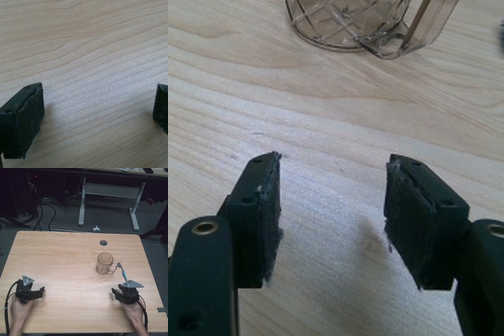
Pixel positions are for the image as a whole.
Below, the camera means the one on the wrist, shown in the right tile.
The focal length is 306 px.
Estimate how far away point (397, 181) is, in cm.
9.2
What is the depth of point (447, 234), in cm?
7.2
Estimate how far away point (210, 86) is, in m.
0.155
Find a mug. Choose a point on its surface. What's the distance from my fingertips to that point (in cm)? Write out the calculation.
Where the fingertips would meet: at (333, 185), depth ~ 11.2 cm
Mug: at (363, 24), depth ~ 15.4 cm
Ahead = object depth - fingertip depth = 15.4 - 11.2 = 4.2 cm
Right of the fingertips ~ 1.9 cm
Down from the fingertips ~ -7.9 cm
Total distance = sqrt(ahead**2 + right**2 + down**2) = sqrt(4.2**2 + 1.9**2 + (-7.9)**2) = 9.1 cm
